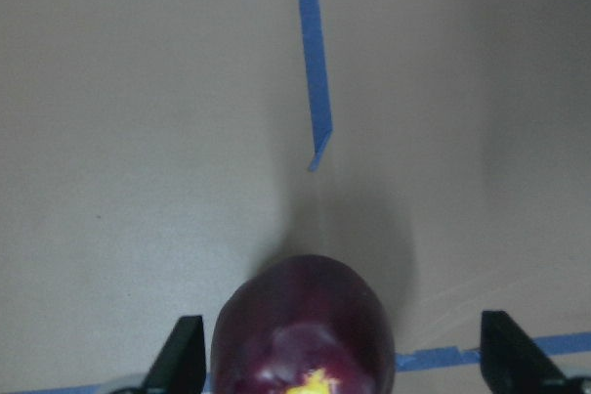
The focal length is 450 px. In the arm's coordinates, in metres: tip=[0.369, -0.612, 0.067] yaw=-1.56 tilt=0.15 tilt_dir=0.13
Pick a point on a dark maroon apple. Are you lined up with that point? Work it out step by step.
Dark maroon apple: pixel (305, 329)
Going straight down, the gripper lands at: (339, 321)
Gap right in the picture ≈ -0.012 m
Gap up in the picture ≈ -0.002 m
Picture right, in the arm's axes = (cos(yaw), sin(yaw)) = (cos(-1.56), sin(-1.56)) = (0.011, -1.000)
Picture up, in the arm's axes = (-sin(yaw), cos(yaw)) = (1.000, 0.011)
Move = gap right × picture right + gap up × picture up = -0.012 × (0.011, -1.000) + (-0.002) × (1.000, 0.011) = (-0.002, 0.012) m
Goal = tip + move = (0.369, -0.612) + (-0.002, 0.012) = (0.367, -0.600) m
Length of the move = √((-0.002)² + 0.012²) = 0.012 m
Lined up (within 0.02 m)? 0.012 < 0.02, so yes
